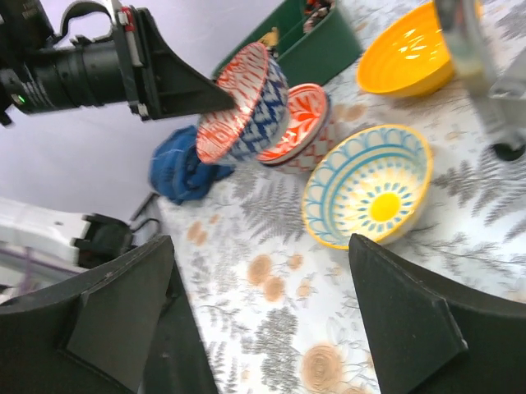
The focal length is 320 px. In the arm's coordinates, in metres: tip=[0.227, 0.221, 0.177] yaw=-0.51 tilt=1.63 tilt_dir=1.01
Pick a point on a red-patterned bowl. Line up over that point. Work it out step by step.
Red-patterned bowl: at (307, 98)
Spot straight below the gripper: (407, 344)
Error right in the picture ~ -0.010 m
Error up in the picture ~ 0.290 m
Picture right, in the arm's axes = (cos(yaw), sin(yaw)) = (cos(-0.51), sin(-0.51)) = (0.873, -0.488)
Picture up, in the arm's axes = (-sin(yaw), cos(yaw)) = (0.488, 0.873)
Move = error right * picture right + error up * picture up = -0.010 * (0.873, -0.488) + 0.290 * (0.488, 0.873) = (0.133, 0.258) m
Goal = tip + move = (0.227, 0.221) + (0.133, 0.258) = (0.360, 0.479) m
Distance to move = sqrt(0.133**2 + 0.258**2) = 0.290 m
Lined up before moving (within 0.02 m)? 0.290 >= 0.02, so no
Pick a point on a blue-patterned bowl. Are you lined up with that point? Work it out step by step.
Blue-patterned bowl: at (367, 188)
Spot straight below the gripper: (407, 344)
Error right in the picture ~ 0.012 m (measured in the arm's xy plane; from this camera angle, the point appears left of the landing spot)
Error up in the picture ~ 0.146 m
Picture right, in the arm's axes = (cos(yaw), sin(yaw)) = (cos(-0.51), sin(-0.51)) = (0.873, -0.488)
Picture up, in the arm's axes = (-sin(yaw), cos(yaw)) = (0.488, 0.873)
Move = error right * picture right + error up * picture up = 0.012 * (0.873, -0.488) + 0.146 * (0.488, 0.873) = (0.082, 0.122) m
Goal = tip + move = (0.227, 0.221) + (0.082, 0.122) = (0.309, 0.343) m
Distance to move = sqrt(0.082**2 + 0.122**2) = 0.147 m
Lined up (within 0.02 m)? 0.147 >= 0.02, so no
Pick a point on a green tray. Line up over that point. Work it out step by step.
Green tray: at (313, 57)
Spot straight below the gripper: (407, 344)
Error right in the picture ~ 0.010 m (measured in the arm's xy plane; from this camera angle, the point appears left of the landing spot)
Error up in the picture ~ 0.396 m
Picture right, in the arm's axes = (cos(yaw), sin(yaw)) = (cos(-0.51), sin(-0.51)) = (0.873, -0.488)
Picture up, in the arm's axes = (-sin(yaw), cos(yaw)) = (0.488, 0.873)
Move = error right * picture right + error up * picture up = 0.010 * (0.873, -0.488) + 0.396 * (0.488, 0.873) = (0.202, 0.341) m
Goal = tip + move = (0.227, 0.221) + (0.202, 0.341) = (0.429, 0.562) m
Distance to move = sqrt(0.202**2 + 0.341**2) = 0.396 m
Lined up before moving (within 0.02 m)? 0.396 >= 0.02, so no
